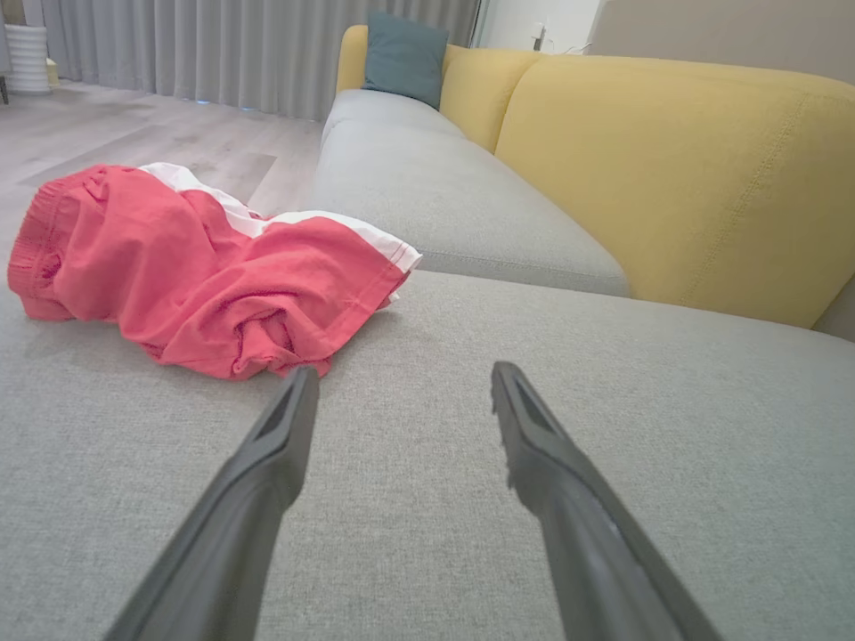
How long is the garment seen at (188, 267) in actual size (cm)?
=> At its longest, the garment seen at (188, 267) measures roughly 23.1 centimetres.
